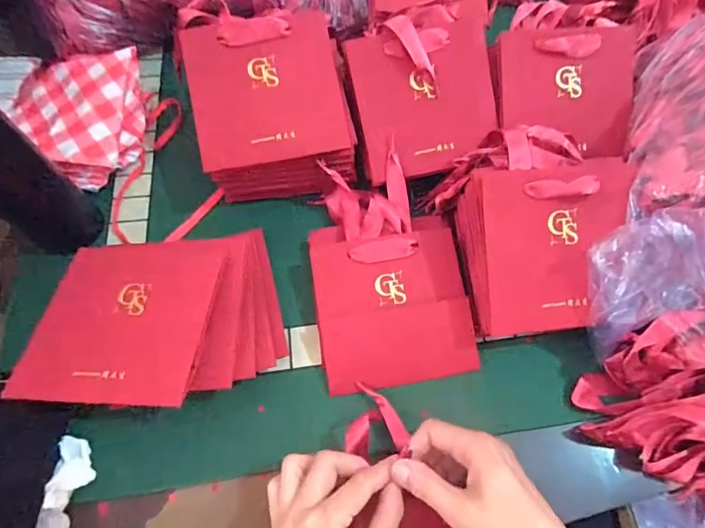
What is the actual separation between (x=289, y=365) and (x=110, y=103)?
34.1cm

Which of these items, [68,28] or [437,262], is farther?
[68,28]

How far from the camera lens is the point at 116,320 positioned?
0.381 m

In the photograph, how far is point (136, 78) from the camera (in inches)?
19.92

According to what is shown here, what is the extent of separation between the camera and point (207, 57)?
42.4 centimetres

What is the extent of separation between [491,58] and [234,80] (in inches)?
10.13

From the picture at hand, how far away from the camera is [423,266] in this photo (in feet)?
1.349

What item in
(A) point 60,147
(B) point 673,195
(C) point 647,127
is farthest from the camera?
(A) point 60,147

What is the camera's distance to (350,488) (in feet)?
0.985

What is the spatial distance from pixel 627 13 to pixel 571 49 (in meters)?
0.178

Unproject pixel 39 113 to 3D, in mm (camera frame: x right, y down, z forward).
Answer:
(-340, -165, 501)

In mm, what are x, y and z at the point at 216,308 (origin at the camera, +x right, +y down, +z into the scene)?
(-116, 38, 382)

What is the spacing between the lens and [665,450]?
347 millimetres

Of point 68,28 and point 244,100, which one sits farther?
point 68,28

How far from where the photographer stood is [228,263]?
403 millimetres

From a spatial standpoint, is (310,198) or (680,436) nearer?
(680,436)

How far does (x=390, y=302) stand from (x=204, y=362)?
168mm

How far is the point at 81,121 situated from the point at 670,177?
1.890 ft

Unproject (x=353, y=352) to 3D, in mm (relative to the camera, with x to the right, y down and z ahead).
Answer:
(2, 81, 399)

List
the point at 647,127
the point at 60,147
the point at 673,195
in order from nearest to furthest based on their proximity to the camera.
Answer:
the point at 673,195, the point at 647,127, the point at 60,147

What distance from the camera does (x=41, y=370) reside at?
35.6cm

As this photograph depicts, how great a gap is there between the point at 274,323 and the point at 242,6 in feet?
1.234

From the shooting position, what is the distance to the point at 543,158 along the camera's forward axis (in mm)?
366
